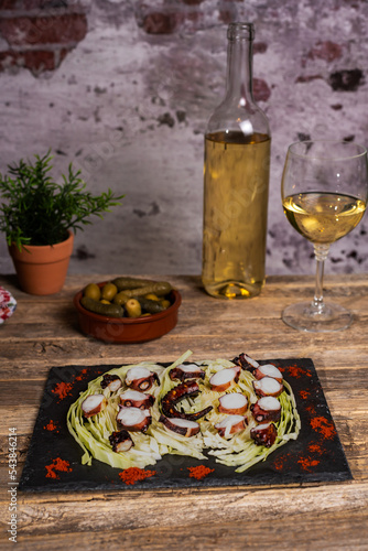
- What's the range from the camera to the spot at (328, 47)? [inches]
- About 59.0 in
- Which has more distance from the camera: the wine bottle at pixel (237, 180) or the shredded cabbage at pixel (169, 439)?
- The wine bottle
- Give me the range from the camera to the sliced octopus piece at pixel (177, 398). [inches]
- About 35.1 in
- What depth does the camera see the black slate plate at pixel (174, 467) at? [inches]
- About 32.6 in
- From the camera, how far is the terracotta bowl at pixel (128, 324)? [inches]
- About 39.9 in
